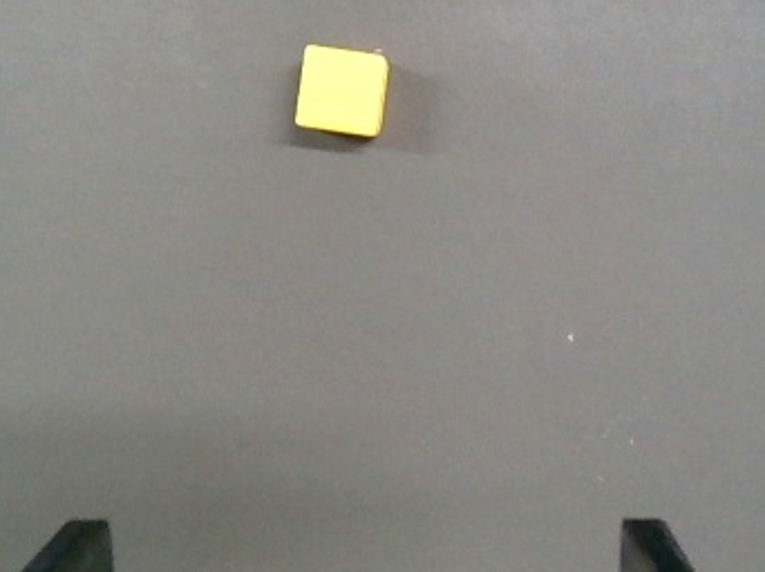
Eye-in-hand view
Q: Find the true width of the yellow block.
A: 52 millimetres
